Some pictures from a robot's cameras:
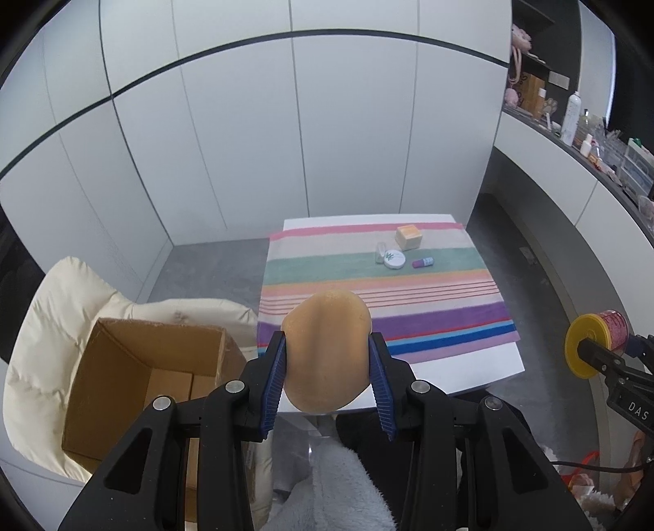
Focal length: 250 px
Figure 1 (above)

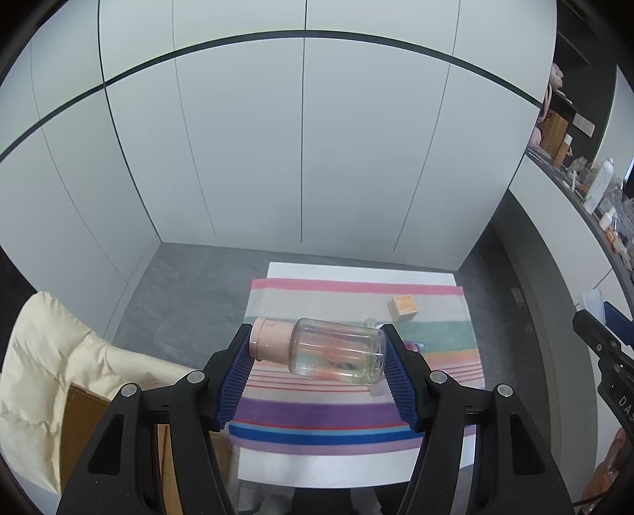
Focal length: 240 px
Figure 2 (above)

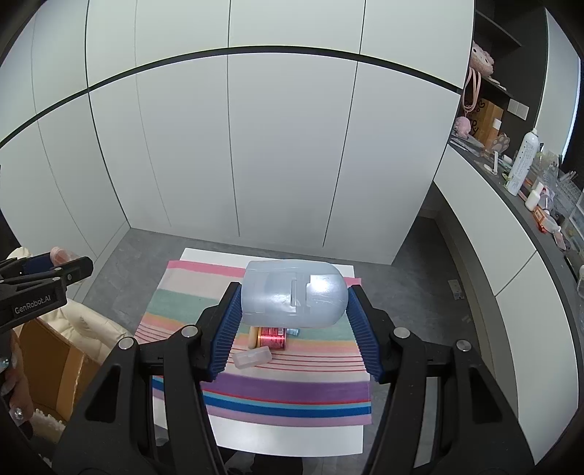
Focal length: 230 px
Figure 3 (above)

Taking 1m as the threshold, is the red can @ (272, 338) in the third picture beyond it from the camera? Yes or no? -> No
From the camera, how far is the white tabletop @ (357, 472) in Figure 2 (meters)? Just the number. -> 0.346
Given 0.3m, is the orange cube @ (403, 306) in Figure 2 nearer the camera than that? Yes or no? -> No
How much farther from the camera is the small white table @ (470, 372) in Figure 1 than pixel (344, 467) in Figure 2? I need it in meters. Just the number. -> 0.068
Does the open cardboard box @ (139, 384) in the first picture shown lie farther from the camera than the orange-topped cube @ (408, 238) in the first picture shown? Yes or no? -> No
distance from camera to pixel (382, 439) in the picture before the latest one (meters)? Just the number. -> 0.388
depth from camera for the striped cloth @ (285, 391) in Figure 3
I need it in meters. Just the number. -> 0.403
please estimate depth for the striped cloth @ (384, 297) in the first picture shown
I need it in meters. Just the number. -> 0.551
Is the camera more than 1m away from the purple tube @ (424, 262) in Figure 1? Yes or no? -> No
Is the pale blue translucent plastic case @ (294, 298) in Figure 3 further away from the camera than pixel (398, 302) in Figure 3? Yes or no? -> No
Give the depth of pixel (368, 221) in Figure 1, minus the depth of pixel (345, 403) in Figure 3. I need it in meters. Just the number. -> 0.345
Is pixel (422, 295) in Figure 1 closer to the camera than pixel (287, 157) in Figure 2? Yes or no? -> Yes
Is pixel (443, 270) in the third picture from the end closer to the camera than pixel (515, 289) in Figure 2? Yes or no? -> Yes
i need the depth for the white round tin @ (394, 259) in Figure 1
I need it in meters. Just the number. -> 0.604
